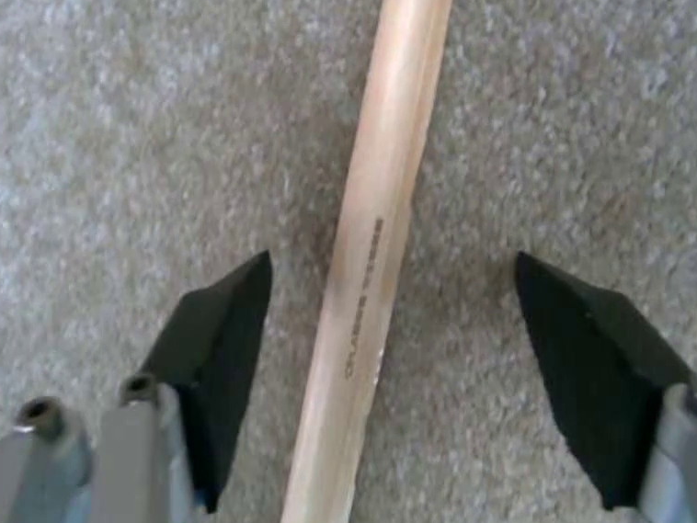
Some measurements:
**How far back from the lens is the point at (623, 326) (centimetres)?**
9.1 cm

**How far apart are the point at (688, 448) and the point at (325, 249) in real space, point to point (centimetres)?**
11.4 cm

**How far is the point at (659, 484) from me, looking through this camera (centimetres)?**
8.1 cm

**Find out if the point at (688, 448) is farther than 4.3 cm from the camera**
Yes

